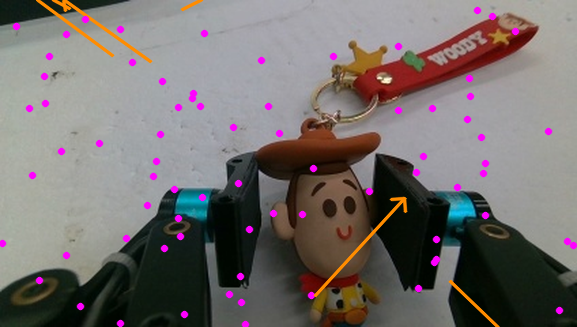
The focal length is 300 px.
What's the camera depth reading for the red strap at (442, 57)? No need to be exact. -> 145 millimetres
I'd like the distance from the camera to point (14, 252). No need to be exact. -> 107 millimetres
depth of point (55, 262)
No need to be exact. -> 105 millimetres
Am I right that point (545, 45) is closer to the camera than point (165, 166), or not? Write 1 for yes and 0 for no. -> 0
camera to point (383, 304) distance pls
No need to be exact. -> 97 millimetres
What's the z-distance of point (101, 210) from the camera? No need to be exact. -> 116 millimetres
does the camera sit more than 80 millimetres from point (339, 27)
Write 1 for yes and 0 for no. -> 1
